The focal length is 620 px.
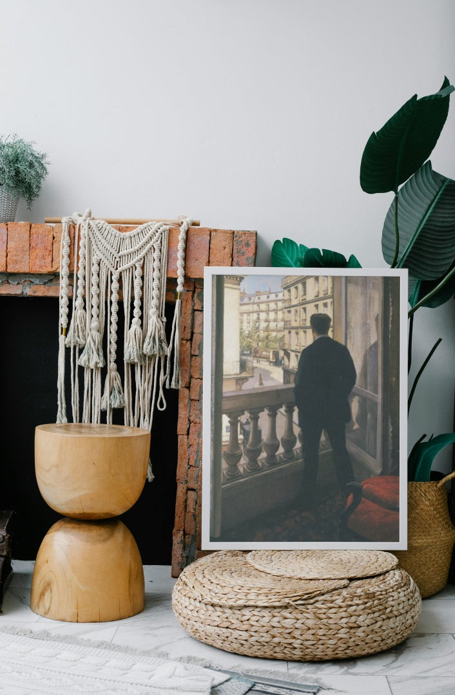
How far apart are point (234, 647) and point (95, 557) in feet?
1.54

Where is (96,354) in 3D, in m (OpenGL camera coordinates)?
(-0.45, -0.03, -2.13)

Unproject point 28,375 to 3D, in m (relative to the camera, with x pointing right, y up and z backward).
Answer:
(-0.76, -0.11, -2.39)

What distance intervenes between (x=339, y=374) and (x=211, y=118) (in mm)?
1166

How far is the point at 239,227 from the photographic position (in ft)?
7.86

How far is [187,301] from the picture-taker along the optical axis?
2.21m

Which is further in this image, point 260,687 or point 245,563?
point 245,563

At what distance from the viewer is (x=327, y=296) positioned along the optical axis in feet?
6.27

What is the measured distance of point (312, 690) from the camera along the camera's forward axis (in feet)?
4.72

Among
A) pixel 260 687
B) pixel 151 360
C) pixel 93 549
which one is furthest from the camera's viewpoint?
pixel 151 360

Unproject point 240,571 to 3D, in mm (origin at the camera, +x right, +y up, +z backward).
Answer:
(36, -636, -1765)

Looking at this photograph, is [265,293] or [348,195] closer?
[265,293]

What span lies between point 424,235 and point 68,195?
1.33 meters

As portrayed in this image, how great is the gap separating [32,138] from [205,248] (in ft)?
2.82

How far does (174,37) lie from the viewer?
240cm

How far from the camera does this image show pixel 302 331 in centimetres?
191

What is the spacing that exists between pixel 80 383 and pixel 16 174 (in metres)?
0.79

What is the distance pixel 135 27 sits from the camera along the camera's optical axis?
2.41m

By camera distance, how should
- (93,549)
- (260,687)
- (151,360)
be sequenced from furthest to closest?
(151,360)
(93,549)
(260,687)

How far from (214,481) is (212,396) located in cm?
26

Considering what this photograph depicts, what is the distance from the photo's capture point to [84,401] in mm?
2213

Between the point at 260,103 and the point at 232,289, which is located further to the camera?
the point at 260,103

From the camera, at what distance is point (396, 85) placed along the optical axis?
7.88 feet
